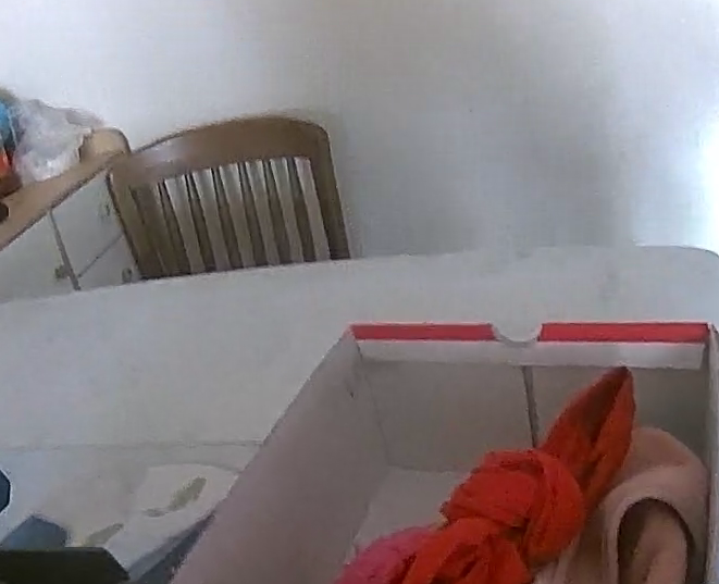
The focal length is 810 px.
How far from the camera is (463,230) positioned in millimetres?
1537

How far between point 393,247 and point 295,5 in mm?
502

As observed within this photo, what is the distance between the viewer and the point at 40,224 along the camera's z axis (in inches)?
51.72

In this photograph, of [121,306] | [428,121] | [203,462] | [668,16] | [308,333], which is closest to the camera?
[203,462]

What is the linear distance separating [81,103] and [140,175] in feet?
0.78

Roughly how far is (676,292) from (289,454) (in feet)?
1.31

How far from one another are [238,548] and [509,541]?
0.431 feet

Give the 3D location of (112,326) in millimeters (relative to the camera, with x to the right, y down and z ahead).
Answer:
(-268, 33, 856)

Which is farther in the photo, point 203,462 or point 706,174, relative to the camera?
point 706,174

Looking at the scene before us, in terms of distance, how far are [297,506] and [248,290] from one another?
0.46 m

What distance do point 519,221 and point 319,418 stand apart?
1.13 meters

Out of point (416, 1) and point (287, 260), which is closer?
point (416, 1)

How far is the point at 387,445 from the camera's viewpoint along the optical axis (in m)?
0.52

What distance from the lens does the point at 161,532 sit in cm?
52.6

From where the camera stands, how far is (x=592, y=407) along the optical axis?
0.38 m

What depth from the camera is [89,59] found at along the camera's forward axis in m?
1.53

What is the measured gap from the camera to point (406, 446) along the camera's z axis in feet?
1.68

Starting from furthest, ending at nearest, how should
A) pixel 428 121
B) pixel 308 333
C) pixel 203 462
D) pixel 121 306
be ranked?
pixel 428 121
pixel 121 306
pixel 308 333
pixel 203 462

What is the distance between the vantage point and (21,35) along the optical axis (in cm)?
153.9

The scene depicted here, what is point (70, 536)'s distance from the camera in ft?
1.79

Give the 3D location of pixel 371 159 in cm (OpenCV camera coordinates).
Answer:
(2.0, -24.9, 151.3)

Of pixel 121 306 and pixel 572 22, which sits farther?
pixel 572 22

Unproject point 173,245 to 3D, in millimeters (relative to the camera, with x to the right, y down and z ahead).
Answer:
(-371, -98, 1598)
